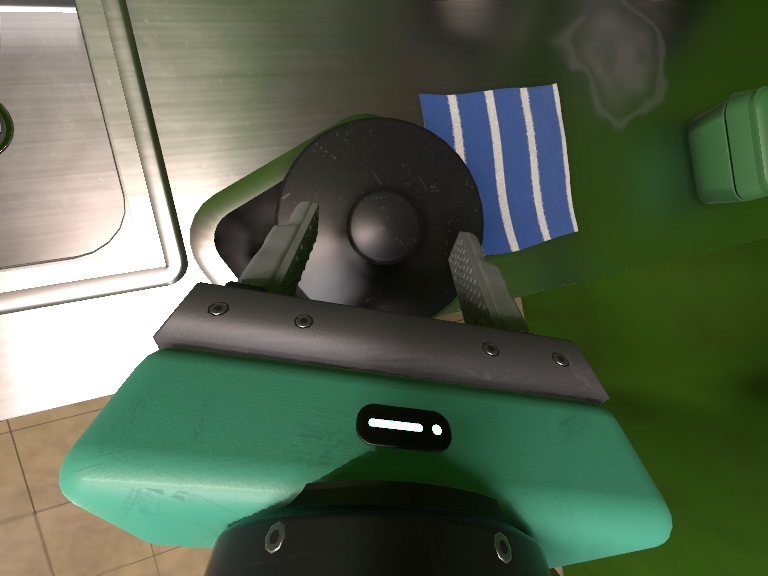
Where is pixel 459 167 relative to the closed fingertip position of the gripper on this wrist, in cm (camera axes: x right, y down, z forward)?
(5.0, -5.2, 3.5)

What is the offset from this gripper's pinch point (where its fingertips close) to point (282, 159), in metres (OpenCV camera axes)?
(-0.072, -0.058, 0.035)

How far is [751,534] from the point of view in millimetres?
685

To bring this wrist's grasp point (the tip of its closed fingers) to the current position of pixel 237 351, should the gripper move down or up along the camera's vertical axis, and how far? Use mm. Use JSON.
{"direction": "down", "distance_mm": 45}

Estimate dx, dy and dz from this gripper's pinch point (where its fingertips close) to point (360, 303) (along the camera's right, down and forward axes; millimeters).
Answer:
(-19, 42, 40)

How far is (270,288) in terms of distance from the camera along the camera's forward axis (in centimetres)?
9.7

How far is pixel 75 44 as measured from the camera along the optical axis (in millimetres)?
385

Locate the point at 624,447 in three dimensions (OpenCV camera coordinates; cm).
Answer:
(5.3, 3.5, 6.2)

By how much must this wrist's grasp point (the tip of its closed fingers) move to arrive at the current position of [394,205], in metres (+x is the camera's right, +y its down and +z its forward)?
(0.005, -0.021, 0.020)

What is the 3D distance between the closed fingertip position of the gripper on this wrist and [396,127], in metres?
0.081

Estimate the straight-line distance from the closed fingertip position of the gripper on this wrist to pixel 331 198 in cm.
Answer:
5.5

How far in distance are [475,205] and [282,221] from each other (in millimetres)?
134

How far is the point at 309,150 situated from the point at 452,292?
137mm

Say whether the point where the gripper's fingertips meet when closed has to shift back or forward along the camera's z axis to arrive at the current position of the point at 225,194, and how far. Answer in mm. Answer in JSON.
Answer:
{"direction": "forward", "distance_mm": 28}

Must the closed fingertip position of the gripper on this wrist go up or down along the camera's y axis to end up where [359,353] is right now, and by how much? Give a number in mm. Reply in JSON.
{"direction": "down", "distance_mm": 47}

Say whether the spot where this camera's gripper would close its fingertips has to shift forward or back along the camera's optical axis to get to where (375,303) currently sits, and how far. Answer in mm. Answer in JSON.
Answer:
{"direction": "forward", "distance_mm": 41}

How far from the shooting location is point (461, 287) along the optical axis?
14.3 cm

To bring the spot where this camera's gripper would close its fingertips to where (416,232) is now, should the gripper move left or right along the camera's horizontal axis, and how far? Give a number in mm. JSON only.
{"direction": "right", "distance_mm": 19}

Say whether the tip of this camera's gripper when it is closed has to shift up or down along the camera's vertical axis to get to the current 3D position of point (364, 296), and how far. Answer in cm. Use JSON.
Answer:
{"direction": "down", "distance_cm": 3.7}

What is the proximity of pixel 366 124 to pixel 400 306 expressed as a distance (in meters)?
0.124
